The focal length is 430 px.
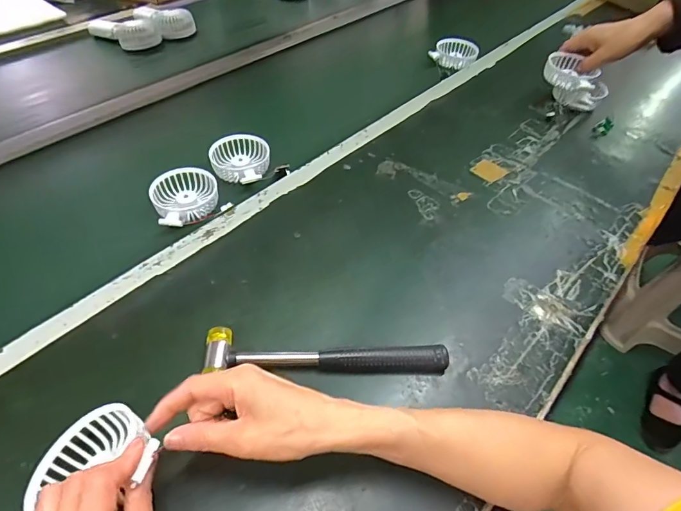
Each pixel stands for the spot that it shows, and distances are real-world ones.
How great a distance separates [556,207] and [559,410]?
774 mm

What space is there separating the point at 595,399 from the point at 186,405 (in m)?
1.17

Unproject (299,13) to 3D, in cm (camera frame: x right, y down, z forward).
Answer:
(-11.7, -69.5, 122.7)

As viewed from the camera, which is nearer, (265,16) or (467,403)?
(467,403)

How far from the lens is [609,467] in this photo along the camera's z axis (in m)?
0.30

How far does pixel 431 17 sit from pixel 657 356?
1206 mm

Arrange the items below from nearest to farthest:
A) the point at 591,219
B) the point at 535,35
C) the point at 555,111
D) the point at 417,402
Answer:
the point at 417,402, the point at 591,219, the point at 555,111, the point at 535,35

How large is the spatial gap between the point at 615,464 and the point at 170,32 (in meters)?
1.08

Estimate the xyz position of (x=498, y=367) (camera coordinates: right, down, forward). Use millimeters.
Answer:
(163, 115, 445)

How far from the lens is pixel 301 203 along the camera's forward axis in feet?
1.89

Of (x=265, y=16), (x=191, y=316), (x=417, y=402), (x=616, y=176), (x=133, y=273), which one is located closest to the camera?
(x=417, y=402)

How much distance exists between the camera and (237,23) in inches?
48.69

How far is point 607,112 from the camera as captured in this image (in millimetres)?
800

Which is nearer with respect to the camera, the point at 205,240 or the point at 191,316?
the point at 191,316

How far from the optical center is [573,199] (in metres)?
0.63

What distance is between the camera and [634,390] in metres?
1.16

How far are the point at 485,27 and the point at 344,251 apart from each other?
128.0 cm

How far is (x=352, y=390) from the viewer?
16.83 inches

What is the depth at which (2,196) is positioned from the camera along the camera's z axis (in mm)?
712

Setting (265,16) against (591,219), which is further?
(265,16)

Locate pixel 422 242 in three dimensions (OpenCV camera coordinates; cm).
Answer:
(10.4, -1.6, 54.6)

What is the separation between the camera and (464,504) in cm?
36.1

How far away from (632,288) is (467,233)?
97.0 cm
